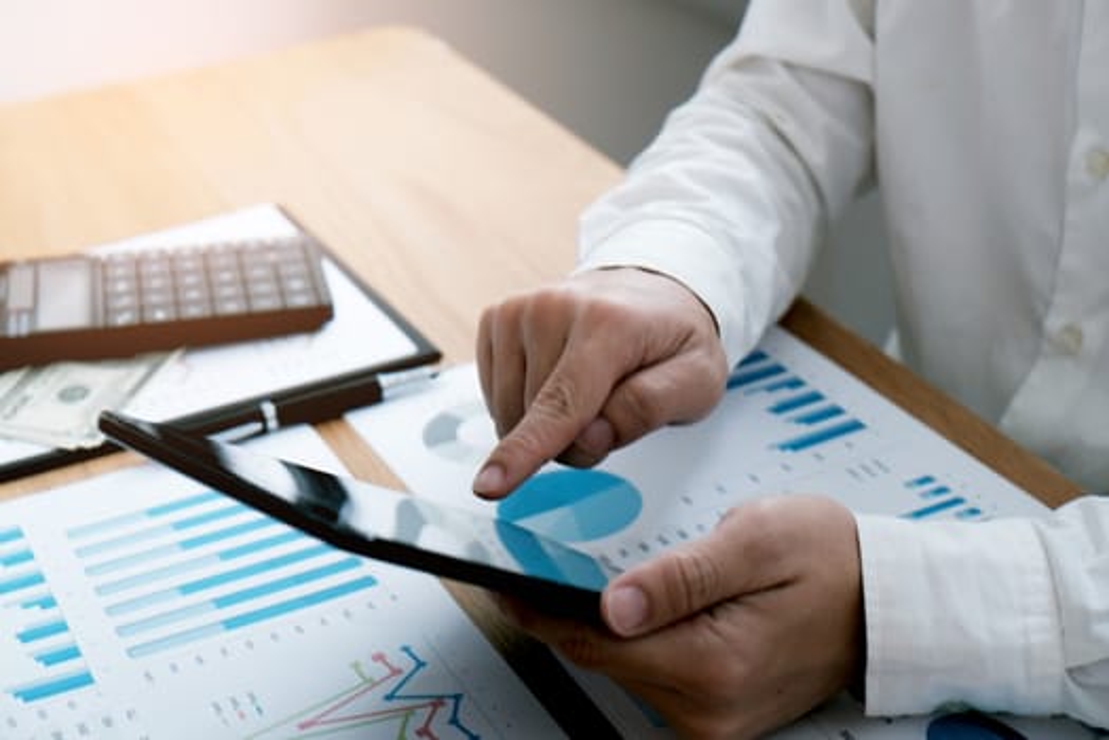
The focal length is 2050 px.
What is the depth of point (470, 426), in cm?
99.4
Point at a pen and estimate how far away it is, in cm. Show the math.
Location: (328, 402)
Edges: (212, 436), (438, 368)
Span in pixels = sqrt((438 - 212)**2 + (436 - 368)**2) = 236 px
Actual span ~ 11.5 cm
Distance = focal length * actual span / span in pixels = 2050 * 11.5 / 236 = 99.9 cm
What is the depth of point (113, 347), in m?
1.027
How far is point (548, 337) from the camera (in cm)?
93.7
